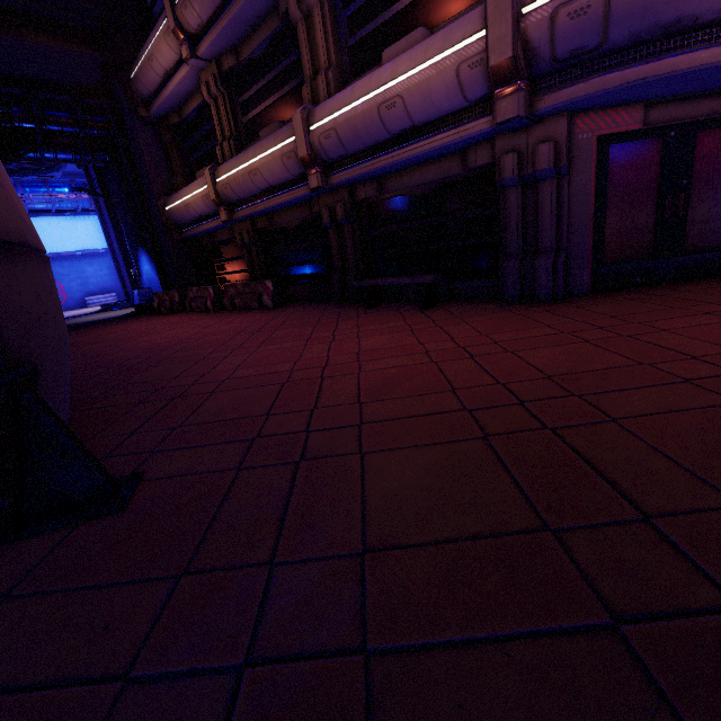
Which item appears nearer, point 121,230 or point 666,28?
point 666,28

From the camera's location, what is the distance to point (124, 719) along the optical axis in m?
1.20

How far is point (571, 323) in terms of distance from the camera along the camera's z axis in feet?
16.2

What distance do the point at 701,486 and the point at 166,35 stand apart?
1632cm

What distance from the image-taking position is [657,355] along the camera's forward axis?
3.48 meters

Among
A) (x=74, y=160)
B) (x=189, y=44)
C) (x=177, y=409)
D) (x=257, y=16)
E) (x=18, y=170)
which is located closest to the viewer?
(x=177, y=409)

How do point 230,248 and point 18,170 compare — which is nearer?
point 230,248

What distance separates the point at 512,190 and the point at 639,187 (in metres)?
2.07

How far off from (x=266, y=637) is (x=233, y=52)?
14530 mm

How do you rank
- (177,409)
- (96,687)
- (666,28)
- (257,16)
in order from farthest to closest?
(257,16), (666,28), (177,409), (96,687)

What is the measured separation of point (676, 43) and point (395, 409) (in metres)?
6.14

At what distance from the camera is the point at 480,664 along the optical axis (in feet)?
3.95

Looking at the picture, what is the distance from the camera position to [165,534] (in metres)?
2.03

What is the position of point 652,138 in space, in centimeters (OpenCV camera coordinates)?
(481, -366, 593)

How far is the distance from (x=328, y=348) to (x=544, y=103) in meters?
4.90

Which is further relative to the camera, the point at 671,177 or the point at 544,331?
the point at 671,177

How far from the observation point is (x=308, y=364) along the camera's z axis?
16.0 ft

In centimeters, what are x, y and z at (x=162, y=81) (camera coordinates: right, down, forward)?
(-716, -1010, 1305)

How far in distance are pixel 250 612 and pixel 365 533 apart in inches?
23.9

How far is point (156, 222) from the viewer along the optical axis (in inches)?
652

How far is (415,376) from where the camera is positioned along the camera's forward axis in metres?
3.85

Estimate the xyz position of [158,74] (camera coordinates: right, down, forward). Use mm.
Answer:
(-7161, -10113, 12766)

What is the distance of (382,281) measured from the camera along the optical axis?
799 cm
